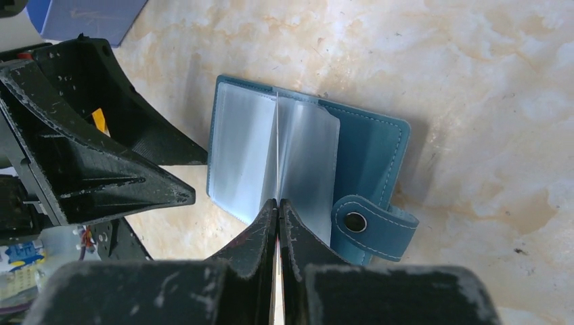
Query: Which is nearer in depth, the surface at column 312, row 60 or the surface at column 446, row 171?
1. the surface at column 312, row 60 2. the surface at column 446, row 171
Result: 2. the surface at column 446, row 171
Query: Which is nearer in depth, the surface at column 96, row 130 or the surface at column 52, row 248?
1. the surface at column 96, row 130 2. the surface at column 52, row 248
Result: 1. the surface at column 96, row 130
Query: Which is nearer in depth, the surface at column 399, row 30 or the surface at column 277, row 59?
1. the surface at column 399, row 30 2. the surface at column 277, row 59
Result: 1. the surface at column 399, row 30
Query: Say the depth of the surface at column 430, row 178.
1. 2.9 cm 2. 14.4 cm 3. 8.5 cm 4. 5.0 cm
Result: 2. 14.4 cm
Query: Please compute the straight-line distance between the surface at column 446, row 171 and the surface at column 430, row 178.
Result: 0.8 cm
